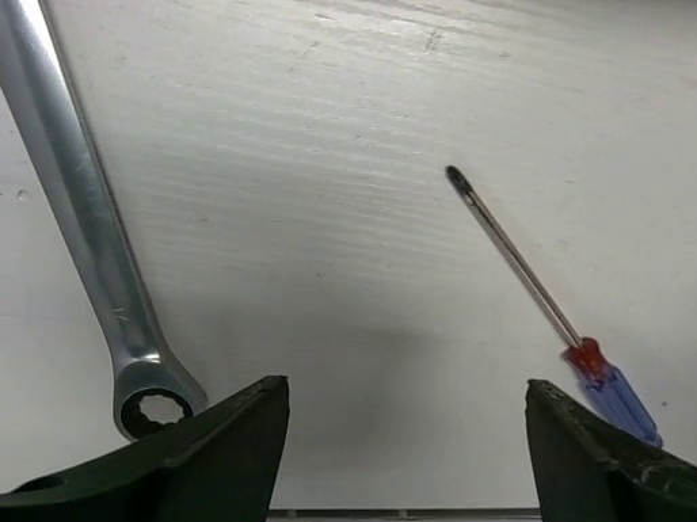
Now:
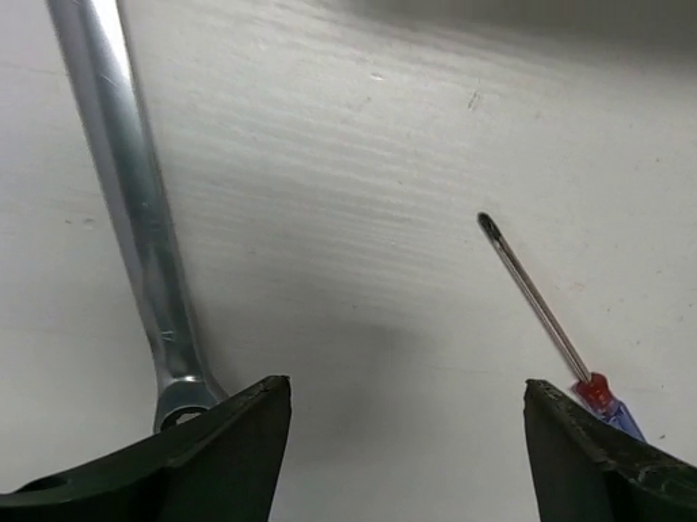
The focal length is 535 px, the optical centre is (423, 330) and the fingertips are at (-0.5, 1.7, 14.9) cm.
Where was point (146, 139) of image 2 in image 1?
[73, 99]
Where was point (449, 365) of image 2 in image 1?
[428, 335]
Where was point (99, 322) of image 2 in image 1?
[45, 302]
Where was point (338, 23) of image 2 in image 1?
out of view
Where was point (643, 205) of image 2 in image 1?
[628, 150]
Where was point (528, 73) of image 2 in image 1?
[489, 5]
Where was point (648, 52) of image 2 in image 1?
out of view
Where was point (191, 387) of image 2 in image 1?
[152, 367]
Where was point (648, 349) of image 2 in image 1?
[643, 309]
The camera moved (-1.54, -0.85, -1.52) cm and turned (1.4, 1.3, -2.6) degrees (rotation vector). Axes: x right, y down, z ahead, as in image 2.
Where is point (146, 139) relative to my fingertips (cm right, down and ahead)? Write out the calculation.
In image 1: (73, 99)
Lens distortion: small
Without the rotation = (73, 99) rotated by (-1.4, -1.3, 2.6) degrees = (70, 95)
Shift in x = 70 - 146 = -76 px
Pixels from centre = 70 - 423 = -353 px
Depth = (focal length * move right - pixels from centre * move ahead) / shift = (535 * (-1.54) - (-353) * (-1.52)) / (-76) = (-823.9 - 536.56) / (-76) = -1360.46 / (-76) = 17.9 cm
Right of the camera: about -9.4 cm
Down from the camera: about -6.5 cm
Offset = (right, down, depth) - fingertips = (-9.4, -6.5, 17.9) - (-0.5, 1.7, 14.9) = (-8.9, -8.2, 3.0) cm
Between the fingers? no
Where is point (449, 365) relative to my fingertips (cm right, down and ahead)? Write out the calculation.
In image 1: (428, 335)
Lens distortion: small
Without the rotation = (428, 335) rotated by (-1.4, -1.3, 2.6) degrees = (415, 348)
Shift in x = 415 - 449 = -34 px
Pixels from centre = 415 - 423 = -8 px
Depth = (focal length * move right - pixels from centre * move ahead) / shift = (535 * (-1.54) - (-8) * (-1.52)) / (-34) = (-823.9 - 12.16) / (-34) = -836.06 / (-34) = 24.6 cm
Right of the camera = (x - centre x) * depth / focal length = (449 - 423) * 24.6 / 535 = 1.2 cm
Down from the camera = (y - centre y) * depth / focal length = (365 - 330) * 24.6 / 535 = 1.6 cm
Offset = (right, down, depth) - fingertips = (1.2, 1.6, 24.6) - (-0.5, 1.7, 14.9) = (1.7, -0.1, 9.7) cm
Between the fingers? no
